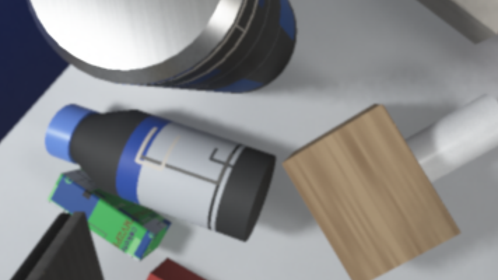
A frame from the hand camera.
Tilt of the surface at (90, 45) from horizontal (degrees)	0
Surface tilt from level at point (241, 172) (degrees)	37
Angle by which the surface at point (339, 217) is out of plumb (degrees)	90
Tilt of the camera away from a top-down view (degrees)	14
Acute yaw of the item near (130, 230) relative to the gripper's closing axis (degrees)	30
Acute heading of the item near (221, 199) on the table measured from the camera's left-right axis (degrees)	17
